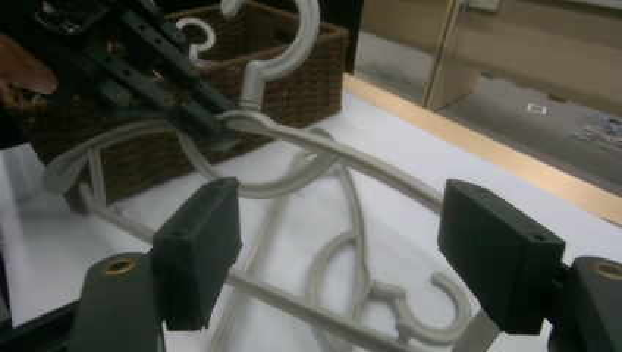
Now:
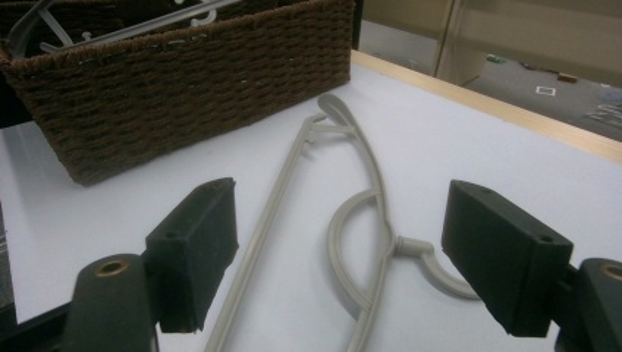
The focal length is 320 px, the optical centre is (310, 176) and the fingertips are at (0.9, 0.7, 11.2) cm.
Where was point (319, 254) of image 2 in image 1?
[300, 293]
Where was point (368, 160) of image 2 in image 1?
[353, 200]
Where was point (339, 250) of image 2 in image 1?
[319, 292]
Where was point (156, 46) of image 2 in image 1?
[157, 87]
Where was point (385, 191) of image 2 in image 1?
[365, 233]
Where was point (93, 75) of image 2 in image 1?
[95, 116]
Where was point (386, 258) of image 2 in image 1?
[362, 301]
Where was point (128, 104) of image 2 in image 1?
[127, 140]
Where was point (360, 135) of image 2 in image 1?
[346, 173]
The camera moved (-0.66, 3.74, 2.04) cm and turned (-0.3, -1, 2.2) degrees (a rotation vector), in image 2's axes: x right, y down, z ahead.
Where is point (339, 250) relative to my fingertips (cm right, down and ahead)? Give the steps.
Match in image 1: (319, 292)
Lens distortion: small
With the camera's turn undone = (319, 292) rotated by (0.3, 1, -2.2) degrees = (329, 290)
Parallax in y = 290 - 250 = 40 px
Pixels from centre = 290 - 176 = 114 px
Depth = (focal length × move down - pixels from centre × move ahead) / parallax = (320 × 3.74 - 114 × 2.04) / 40 = (1196.8 - 232.56) / 40 = 964.24 / 40 = 24.1 cm
Right of the camera = (x - centre x) × depth / focal length = (339 - 310) × 24.1 / 320 = 2.2 cm
Down from the camera = (y - centre y) × depth / focal length = (250 - 176) × 24.1 / 320 = 5.6 cm
From the fingertips = (right, down, depth) - fingertips = (2.2, 5.6, 24.1) - (0.9, 0.7, 11.2) = (1.3, 4.9, 12.9) cm
Between the fingers? no
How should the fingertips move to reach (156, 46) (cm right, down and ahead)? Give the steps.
Match in image 1: (157, 87)
Lens distortion: small
With the camera's turn undone = (157, 87) rotated by (0.3, 1, -2.2) degrees = (160, 92)
Parallax in y = 92 - 46 = 46 px
Pixels from centre = 92 - 176 = -84 px
Depth = (focal length × move down - pixels from centre × move ahead) / parallax = (320 × 3.74 - (-84) × 2.04) / 46 = (1196.8 - (-171.36)) / 46 = 1368.16 / 46 = 29.7 cm
Right of the camera ≈ -14.5 cm
Down from the camera ≈ -12.2 cm
From the fingertips = (right, down, depth) - fingertips = (-14.5, -12.2, 29.7) - (0.9, 0.7, 11.2) = (-15.4, -12.9, 18.5) cm
Between the fingers? no
